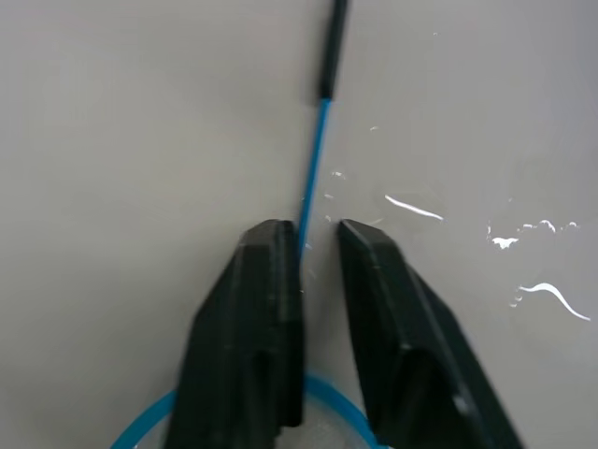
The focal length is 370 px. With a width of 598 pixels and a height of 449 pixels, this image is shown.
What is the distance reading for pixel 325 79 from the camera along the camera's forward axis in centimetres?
10.0

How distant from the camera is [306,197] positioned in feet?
0.327

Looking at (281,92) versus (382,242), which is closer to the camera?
(382,242)

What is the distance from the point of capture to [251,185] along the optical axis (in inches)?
3.91

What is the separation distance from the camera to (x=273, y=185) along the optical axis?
9.9cm

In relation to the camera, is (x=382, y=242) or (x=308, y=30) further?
(x=308, y=30)

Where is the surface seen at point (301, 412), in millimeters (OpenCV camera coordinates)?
(1, 40, 75)

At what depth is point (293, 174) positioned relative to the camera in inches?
3.92

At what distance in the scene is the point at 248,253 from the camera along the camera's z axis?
0.074 meters

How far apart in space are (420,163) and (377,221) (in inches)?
0.84

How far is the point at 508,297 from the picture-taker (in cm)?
10.6

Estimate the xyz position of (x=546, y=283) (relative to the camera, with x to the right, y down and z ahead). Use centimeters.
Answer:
(7.4, 1.9, 10.7)

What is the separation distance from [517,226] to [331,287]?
0.059 meters

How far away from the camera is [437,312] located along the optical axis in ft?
0.210

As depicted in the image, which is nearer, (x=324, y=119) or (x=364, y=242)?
(x=364, y=242)

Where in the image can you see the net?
(318, 141)

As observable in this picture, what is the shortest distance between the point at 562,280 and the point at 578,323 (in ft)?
0.042

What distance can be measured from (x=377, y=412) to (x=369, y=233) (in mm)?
36
